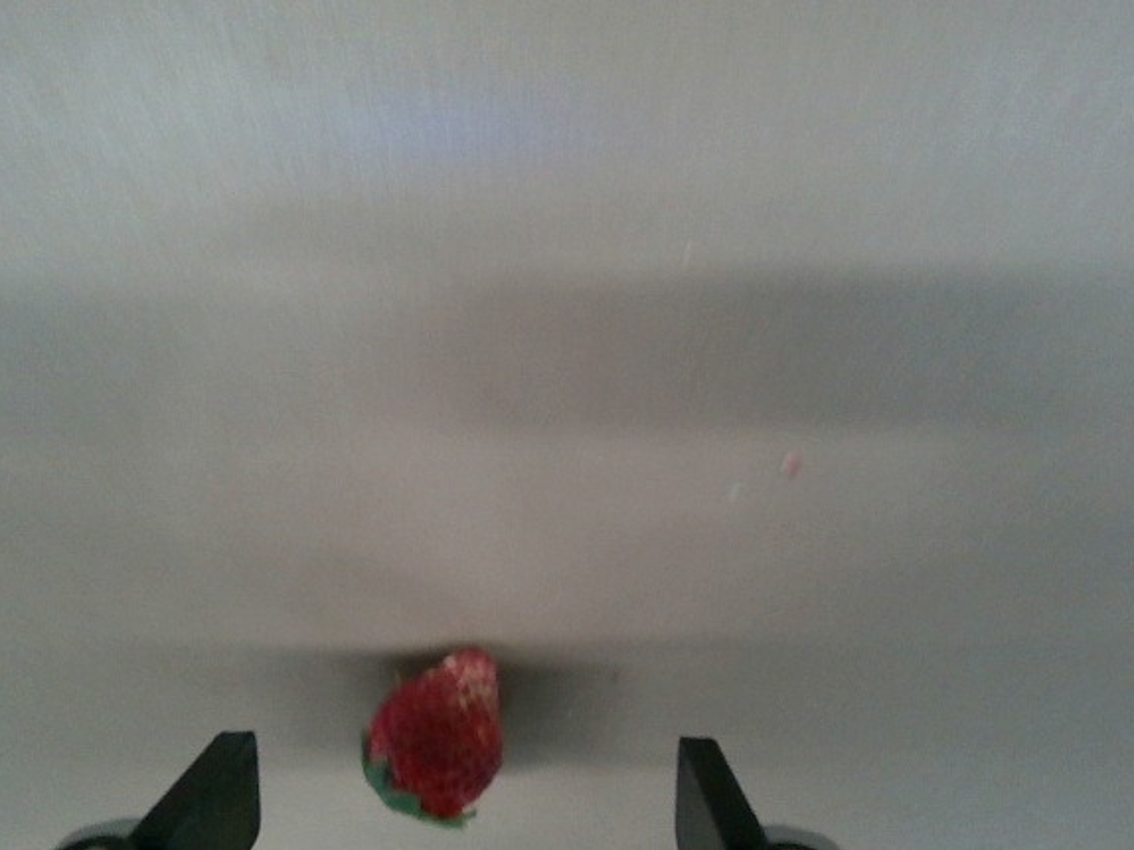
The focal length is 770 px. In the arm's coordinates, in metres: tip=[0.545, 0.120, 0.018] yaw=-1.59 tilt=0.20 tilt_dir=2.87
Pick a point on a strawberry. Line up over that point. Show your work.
Strawberry: at (433, 742)
Where the gripper would land: (474, 755)
Gap right in the image ≈ -0.009 m
Gap up in the image ≈ 0.004 m
Image right, in the arm's axes = (cos(yaw), sin(yaw)) = (cos(-1.59), sin(-1.59)) = (-0.019, -1.000)
Image up, in the arm's axes = (-sin(yaw), cos(yaw)) = (1.000, -0.019)
Move = gap right × image right + gap up × image up = -0.009 × (-0.019, -1.000) + 0.004 × (1.000, -0.019) = (0.004, 0.009) m
Goal = tip + move = (0.545, 0.120) + (0.004, 0.009) = (0.549, 0.129) m
Length of the move = √(0.004² + 0.009²) = 0.010 m
Lined up to begin with (within 0.02 m)? 0.010 < 0.02, so yes
